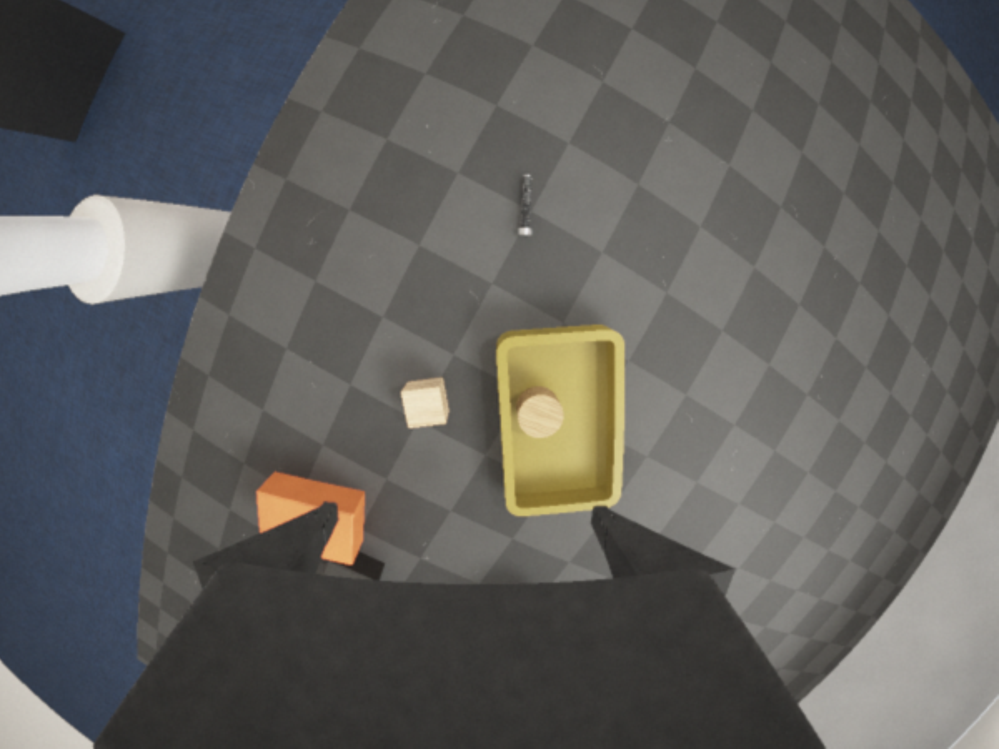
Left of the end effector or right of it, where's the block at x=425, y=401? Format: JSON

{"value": "left"}

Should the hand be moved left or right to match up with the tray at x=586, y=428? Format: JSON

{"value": "right"}

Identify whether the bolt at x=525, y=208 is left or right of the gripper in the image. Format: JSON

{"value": "right"}

